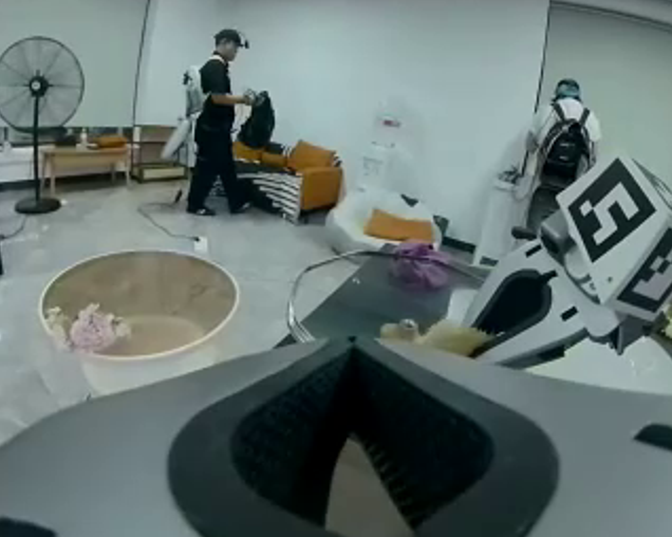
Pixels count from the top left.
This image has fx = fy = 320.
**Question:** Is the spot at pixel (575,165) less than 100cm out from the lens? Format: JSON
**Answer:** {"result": false}

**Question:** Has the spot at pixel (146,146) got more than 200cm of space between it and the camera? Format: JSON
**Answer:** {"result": true}

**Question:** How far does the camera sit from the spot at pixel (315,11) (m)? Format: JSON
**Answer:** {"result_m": 2.840}

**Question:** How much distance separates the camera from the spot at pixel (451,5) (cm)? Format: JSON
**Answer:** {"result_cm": 225.6}

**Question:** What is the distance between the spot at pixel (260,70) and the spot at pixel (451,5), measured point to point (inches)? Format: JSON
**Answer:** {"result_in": 94.6}

